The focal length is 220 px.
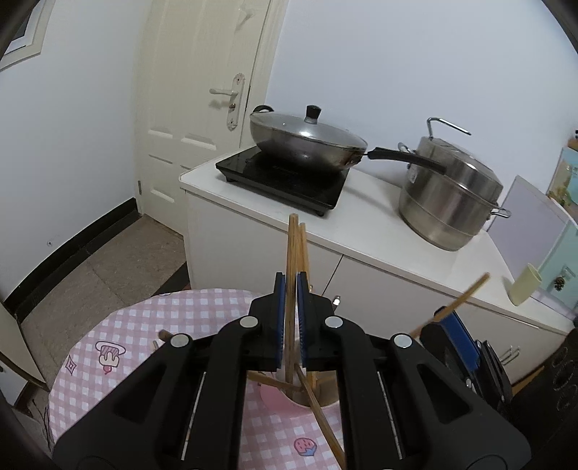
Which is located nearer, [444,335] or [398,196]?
[444,335]

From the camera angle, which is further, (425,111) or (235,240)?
(425,111)

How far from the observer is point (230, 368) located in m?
0.06

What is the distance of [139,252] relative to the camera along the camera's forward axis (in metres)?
1.17

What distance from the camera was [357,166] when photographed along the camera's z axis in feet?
2.62

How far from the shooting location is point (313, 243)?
422mm

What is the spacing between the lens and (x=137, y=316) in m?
0.26

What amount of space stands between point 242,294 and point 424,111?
788 millimetres

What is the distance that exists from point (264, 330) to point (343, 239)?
35.4cm

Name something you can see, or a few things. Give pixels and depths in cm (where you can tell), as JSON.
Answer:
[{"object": "cream door", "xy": [202, 90], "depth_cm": 83.6}, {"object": "pink checked tablecloth", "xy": [173, 318], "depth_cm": 27.6}, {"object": "upright wooden chopstick", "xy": [291, 268]}, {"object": "lidded wok", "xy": [307, 141], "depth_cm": 43.7}, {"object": "white counter", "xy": [379, 231], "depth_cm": 47.3}, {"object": "yellow cup", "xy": [524, 289]}]

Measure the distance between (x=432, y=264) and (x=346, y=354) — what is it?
0.46 m

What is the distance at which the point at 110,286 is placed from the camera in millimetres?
910

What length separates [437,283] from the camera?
14.49 inches

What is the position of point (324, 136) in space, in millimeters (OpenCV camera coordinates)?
(75, -191, 467)

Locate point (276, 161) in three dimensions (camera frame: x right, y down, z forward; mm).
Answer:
(-37, -157, 552)

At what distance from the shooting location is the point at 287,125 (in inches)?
18.43

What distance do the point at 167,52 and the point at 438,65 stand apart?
4.013 feet

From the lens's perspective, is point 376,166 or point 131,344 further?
point 376,166
